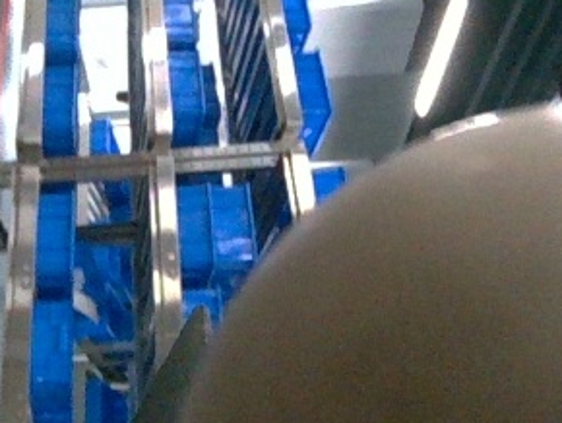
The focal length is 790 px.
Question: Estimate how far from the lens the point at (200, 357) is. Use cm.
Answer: 9.1 cm.

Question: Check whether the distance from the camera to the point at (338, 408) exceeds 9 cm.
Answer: No.

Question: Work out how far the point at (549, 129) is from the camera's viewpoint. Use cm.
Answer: 8.0 cm.

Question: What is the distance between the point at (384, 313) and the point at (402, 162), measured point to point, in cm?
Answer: 1.9 cm.

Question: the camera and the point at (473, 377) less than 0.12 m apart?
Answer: Yes.

